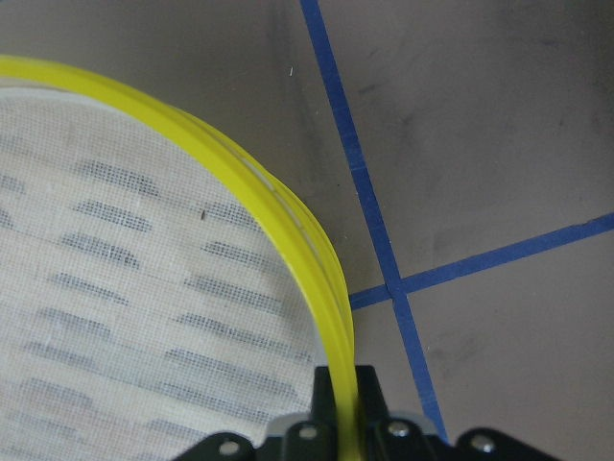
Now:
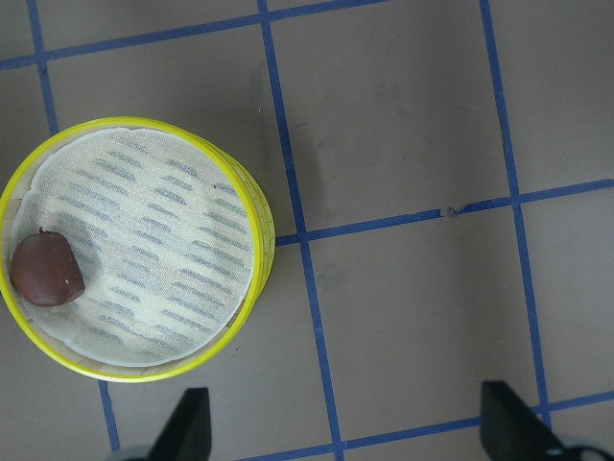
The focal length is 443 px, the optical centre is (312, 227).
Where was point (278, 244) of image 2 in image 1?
[355, 307]
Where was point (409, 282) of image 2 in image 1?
[591, 344]
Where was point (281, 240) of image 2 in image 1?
[359, 299]
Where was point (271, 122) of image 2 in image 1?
[316, 90]
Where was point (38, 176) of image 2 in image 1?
out of view
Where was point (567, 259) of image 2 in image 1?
out of view
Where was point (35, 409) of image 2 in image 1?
out of view
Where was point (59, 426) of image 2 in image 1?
out of view
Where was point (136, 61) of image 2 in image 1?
[59, 13]
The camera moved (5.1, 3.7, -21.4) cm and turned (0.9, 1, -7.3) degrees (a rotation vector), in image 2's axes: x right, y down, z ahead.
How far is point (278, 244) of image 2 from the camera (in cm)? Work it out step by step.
Same point in image 1: (355, 307)
Lens distortion: small
Corrected for the turn = (355, 307) rotated by (-0.9, -1, 7.3) degrees = (336, 318)
Shift in y = 318 − 244 = 74 px
Pixels from centre = 318 − 227 = 91 px
Depth = (focal length × move down − pixels from centre × move ahead) ÷ shift = (443 × 3.7 − 91 × (-21.4)) ÷ 74 = (1639.1 − (-1947.4)) ÷ 74 = 3586.5 ÷ 74 = 48.5 cm
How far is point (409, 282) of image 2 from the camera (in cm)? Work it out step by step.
Same point in image 1: (591, 344)
Lens distortion: small
Corrected for the turn = (591, 344) rotated by (-0.9, -1, 7.3) degrees = (564, 384)
Shift in x = 564 − 409 = 155 px
Pixels from centre = 564 − 312 = 252 px
Depth = (focal length × move right − pixels from centre × move ahead) ÷ shift = (443 × 5.1 − 252 × (-21.4)) ÷ 155 = (2259.3 − (-5392.8)) ÷ 155 = 7652.1 ÷ 155 = 49.4 cm
